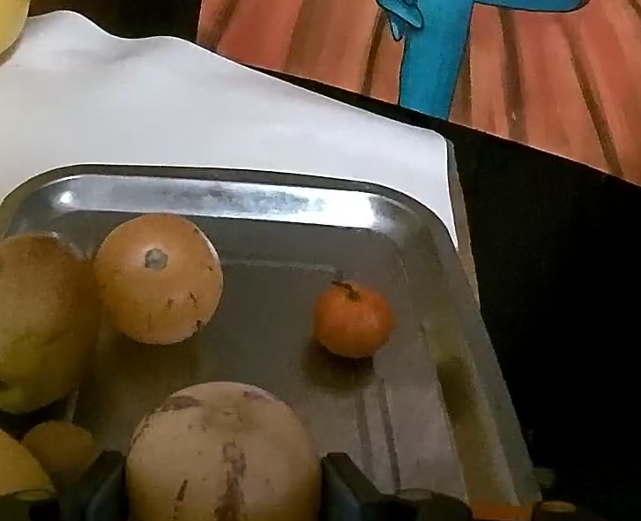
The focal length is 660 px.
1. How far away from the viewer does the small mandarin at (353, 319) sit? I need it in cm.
Depth: 23.5 cm.
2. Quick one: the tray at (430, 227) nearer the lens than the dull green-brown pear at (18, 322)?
No
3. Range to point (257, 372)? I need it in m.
Looks like 0.233 m.
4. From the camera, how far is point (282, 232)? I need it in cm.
It's 30.6 cm away.
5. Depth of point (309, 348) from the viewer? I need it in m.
Estimated at 0.249 m.
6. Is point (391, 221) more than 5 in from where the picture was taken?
Yes
